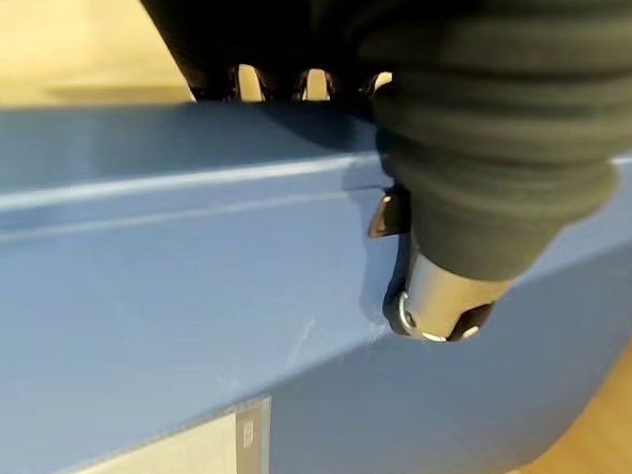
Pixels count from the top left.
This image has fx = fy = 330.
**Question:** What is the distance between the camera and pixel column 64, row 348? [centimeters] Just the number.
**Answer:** 7.1

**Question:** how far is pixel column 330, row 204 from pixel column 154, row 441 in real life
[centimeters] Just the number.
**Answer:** 8.0

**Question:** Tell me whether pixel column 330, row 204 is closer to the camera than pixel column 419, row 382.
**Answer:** yes

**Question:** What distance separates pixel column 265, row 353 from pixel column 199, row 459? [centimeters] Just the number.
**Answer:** 4.3

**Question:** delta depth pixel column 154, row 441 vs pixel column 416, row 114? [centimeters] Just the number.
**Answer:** 2.6

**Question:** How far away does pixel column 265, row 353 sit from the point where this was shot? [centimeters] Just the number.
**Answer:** 8.8

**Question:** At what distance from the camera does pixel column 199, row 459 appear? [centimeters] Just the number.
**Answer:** 9.8

